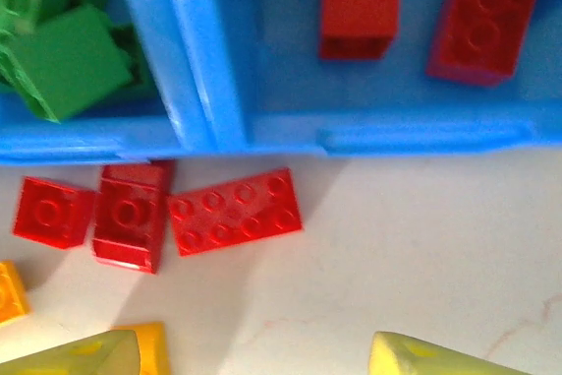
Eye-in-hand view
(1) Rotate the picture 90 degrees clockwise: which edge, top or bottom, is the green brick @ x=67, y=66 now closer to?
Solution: top
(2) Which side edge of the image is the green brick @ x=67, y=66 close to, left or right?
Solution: left
